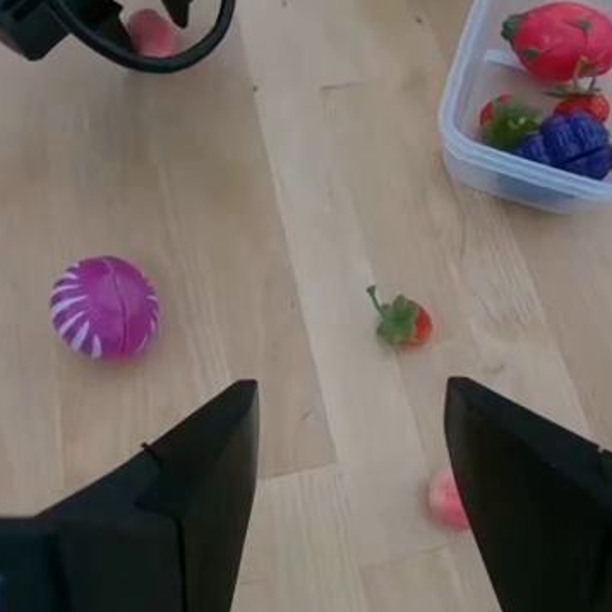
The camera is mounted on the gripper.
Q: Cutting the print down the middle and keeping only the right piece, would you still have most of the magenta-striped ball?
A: no
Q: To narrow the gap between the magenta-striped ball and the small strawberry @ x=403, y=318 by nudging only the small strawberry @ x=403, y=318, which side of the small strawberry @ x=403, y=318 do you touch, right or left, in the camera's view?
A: right
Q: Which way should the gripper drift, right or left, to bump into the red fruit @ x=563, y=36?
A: right
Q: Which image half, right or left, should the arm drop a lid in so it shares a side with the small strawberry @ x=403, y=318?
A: right
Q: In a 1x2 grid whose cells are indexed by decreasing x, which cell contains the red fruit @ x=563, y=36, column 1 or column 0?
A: column 0
